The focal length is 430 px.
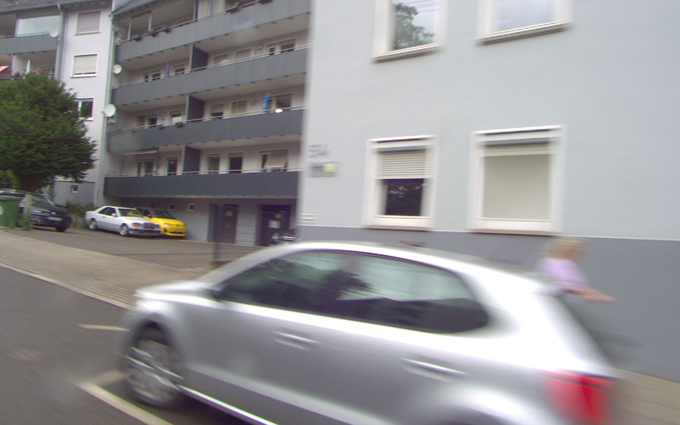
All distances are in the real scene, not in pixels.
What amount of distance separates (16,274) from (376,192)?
6822 millimetres

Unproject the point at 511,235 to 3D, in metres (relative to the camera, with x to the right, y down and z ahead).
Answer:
(2.51, 0.33, 6.38)

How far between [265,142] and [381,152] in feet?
50.3

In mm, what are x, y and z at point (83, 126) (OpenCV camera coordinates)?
(-14358, -4620, 24171)

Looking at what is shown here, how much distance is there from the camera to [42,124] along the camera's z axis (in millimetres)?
21457

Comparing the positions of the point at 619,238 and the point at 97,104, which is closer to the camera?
the point at 619,238

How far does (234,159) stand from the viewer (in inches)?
1064

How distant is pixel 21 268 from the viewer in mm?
8441

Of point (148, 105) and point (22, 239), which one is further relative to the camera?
point (148, 105)

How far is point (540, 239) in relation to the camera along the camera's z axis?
6.21 metres

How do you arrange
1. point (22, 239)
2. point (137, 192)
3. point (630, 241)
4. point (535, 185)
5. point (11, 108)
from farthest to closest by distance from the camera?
point (137, 192) → point (11, 108) → point (22, 239) → point (535, 185) → point (630, 241)

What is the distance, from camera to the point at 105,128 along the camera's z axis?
2725 centimetres

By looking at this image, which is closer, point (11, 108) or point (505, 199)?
point (505, 199)

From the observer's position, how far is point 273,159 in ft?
73.3

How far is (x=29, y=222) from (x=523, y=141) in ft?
53.6

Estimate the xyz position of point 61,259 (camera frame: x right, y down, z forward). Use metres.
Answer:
(-6.34, 1.04, 9.73)

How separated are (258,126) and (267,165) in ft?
6.63

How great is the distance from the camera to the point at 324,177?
814cm

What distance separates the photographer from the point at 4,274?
308 inches

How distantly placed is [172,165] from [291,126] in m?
13.9

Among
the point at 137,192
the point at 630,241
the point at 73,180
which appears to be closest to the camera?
the point at 630,241

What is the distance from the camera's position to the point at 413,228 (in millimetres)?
7234

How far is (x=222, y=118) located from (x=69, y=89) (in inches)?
520
